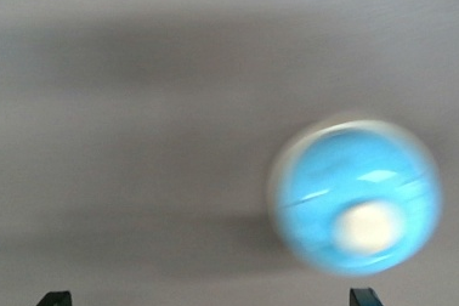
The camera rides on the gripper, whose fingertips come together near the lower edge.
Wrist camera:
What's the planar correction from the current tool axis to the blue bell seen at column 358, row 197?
right by 5.3 cm and up by 3.4 cm
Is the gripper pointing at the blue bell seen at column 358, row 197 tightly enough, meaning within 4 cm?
no
